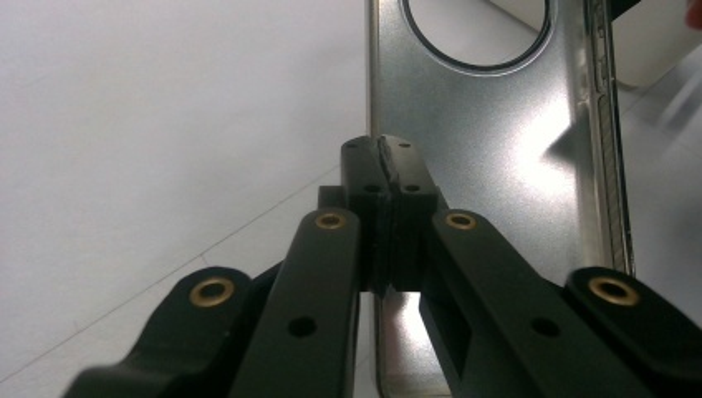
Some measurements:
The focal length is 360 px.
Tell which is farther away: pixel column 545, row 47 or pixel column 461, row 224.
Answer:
Pixel column 545, row 47 is the farther one.
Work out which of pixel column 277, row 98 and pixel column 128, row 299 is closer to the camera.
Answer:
Pixel column 128, row 299.
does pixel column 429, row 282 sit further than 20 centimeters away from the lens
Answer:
No.
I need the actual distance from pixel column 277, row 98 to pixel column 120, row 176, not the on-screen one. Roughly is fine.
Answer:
That's roughly 11 centimeters.
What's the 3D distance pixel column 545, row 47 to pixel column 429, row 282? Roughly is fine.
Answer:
Close to 9 centimeters.
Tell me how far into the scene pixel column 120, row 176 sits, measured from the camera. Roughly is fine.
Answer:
That's 20 centimeters.
